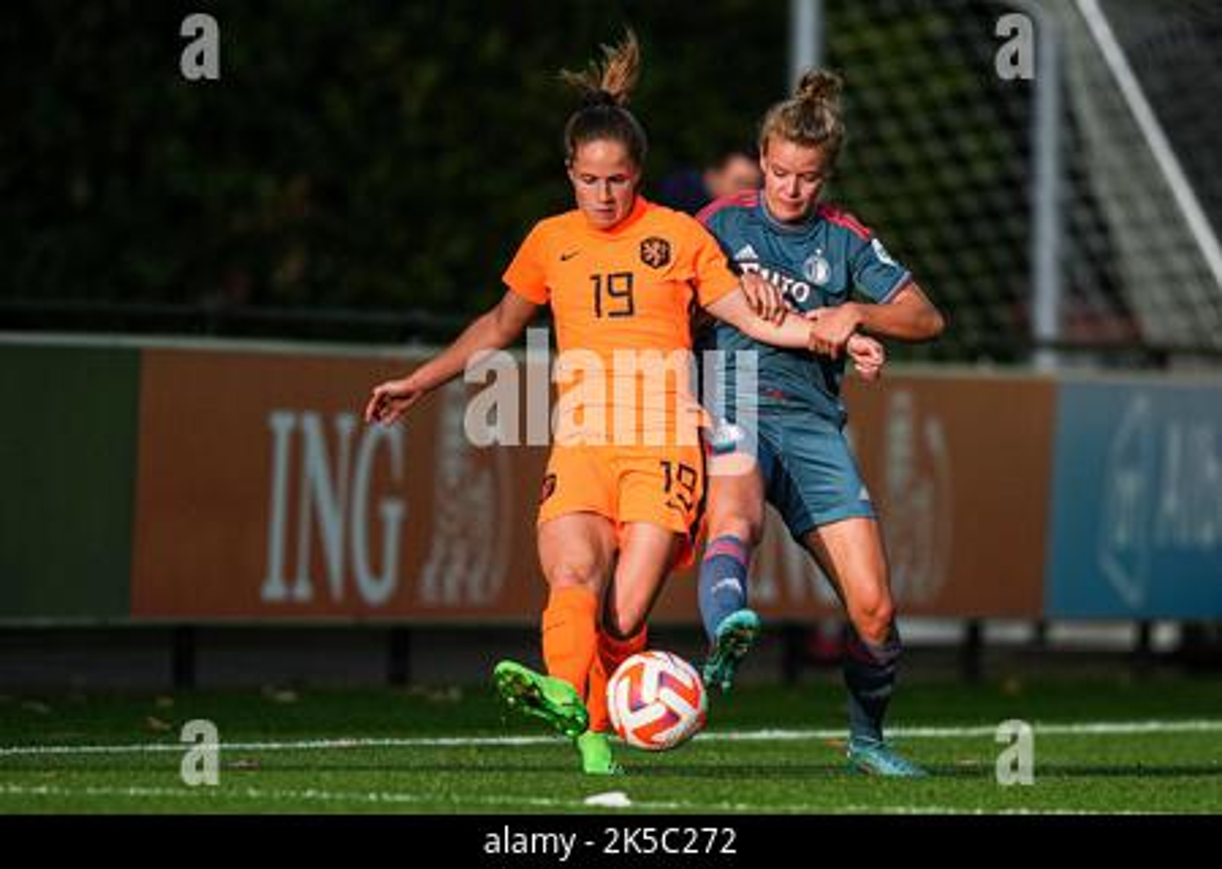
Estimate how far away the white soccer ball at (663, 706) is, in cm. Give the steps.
Opposite edges: (607, 700), (707, 700)
Real size ≈ 29.0 cm
Size in the image = 707 - 607 = 100 px
Focal length ≈ 3460 px
Distance = focal length · real size / size in the image = 3460 · 29.0 / 100 = 1003.4 cm
